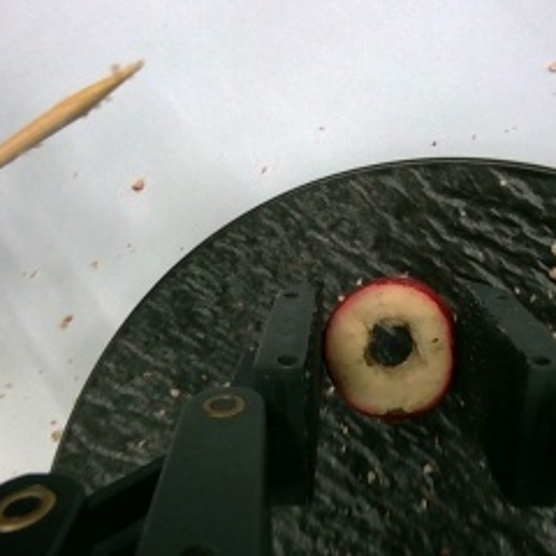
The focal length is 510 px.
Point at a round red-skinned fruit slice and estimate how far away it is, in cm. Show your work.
Pixel: (390, 325)
Edges: (389, 279), (389, 420)
Apparent span = 420 - 279 = 141 px
Physical span: about 2.7 cm
Distance = focal length * physical span / apparent span = 510 * 2.7 / 141 = 9.8 cm
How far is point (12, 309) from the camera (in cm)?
18.2
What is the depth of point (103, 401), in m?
0.142
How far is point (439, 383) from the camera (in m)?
0.095
